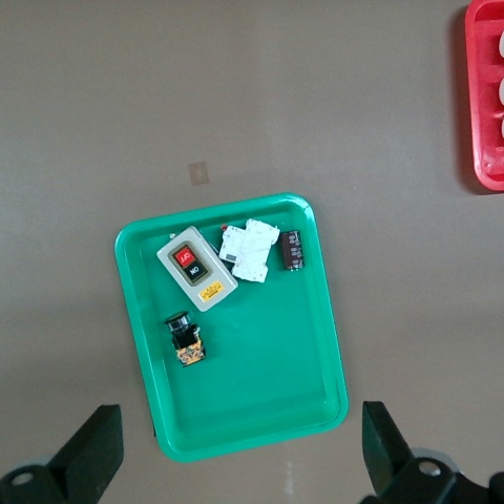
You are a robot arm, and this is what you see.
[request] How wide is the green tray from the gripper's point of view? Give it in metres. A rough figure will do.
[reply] 0.26 meters
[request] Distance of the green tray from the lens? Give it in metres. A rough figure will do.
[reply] 0.57 meters
